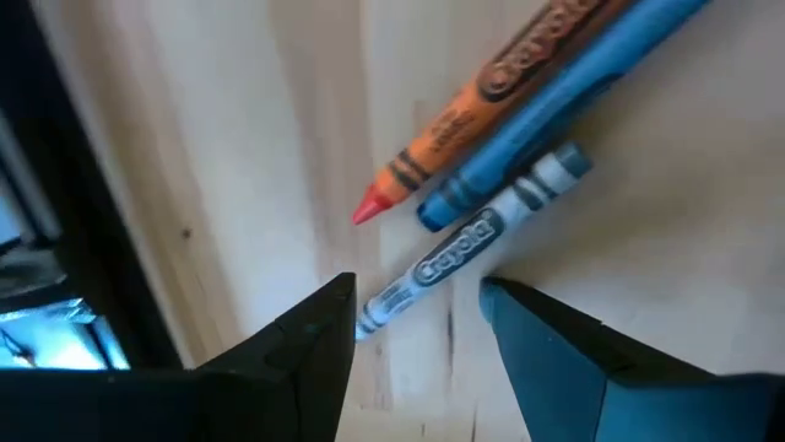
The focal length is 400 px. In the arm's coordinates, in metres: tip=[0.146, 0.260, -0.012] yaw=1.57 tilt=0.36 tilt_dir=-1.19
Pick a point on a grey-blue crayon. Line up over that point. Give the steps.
Grey-blue crayon: at (555, 173)
Spot straight below the gripper: (431, 293)
Error right in the image ≈ 0.025 m
Error up in the image ≈ 0.039 m
Image right, in the arm's axes = (cos(yaw), sin(yaw)) = (cos(1.57), sin(1.57)) = (0.001, 1.000)
Image up, in the arm's axes = (-sin(yaw), cos(yaw)) = (-1.000, 0.001)
Move = error right · image right + error up · image up = 0.025 · (0.001, 1.000) + 0.039 · (-1.000, 0.001) = (-0.039, 0.025) m
Goal = tip + move = (0.146, 0.260) + (-0.039, 0.025) = (0.107, 0.285) m
Distance to move = √((-0.039)² + 0.025²) = 0.046 m
Lined up before moving (within 0.02 m)? 0.046 ≥ 0.02, so no
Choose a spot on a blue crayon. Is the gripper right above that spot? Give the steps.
Blue crayon: at (655, 17)
Spot straight below the gripper: (431, 293)
Error right in the image ≈ 0.036 m
Error up in the image ≈ 0.067 m
Image right, in the arm's axes = (cos(yaw), sin(yaw)) = (cos(1.57), sin(1.57)) = (0.001, 1.000)
Image up, in the arm's axes = (-sin(yaw), cos(yaw)) = (-1.000, 0.001)
Move = error right · image right + error up · image up = 0.036 · (0.001, 1.000) + 0.067 · (-1.000, 0.001) = (-0.067, 0.036) m
Goal = tip + move = (0.146, 0.260) + (-0.067, 0.036) = (0.079, 0.296) m
Distance to move = √((-0.067)² + 0.036²) = 0.076 m
Lined up (within 0.02 m)? 0.076 ≥ 0.02, so no
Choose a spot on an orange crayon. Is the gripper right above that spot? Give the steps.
Orange crayon: at (570, 20)
Spot straight below the gripper: (431, 293)
Error right in the image ≈ 0.023 m
Error up in the image ≈ 0.067 m
Image right, in the arm's axes = (cos(yaw), sin(yaw)) = (cos(1.57), sin(1.57)) = (0.001, 1.000)
Image up, in the arm's axes = (-sin(yaw), cos(yaw)) = (-1.000, 0.001)
Move = error right · image right + error up · image up = 0.023 · (0.001, 1.000) + 0.067 · (-1.000, 0.001) = (-0.067, 0.023) m
Goal = tip + move = (0.146, 0.260) + (-0.067, 0.023) = (0.079, 0.283) m
Distance to move = √((-0.067)² + 0.023²) = 0.071 m
Lined up (within 0.02 m)? 0.071 ≥ 0.02, so no
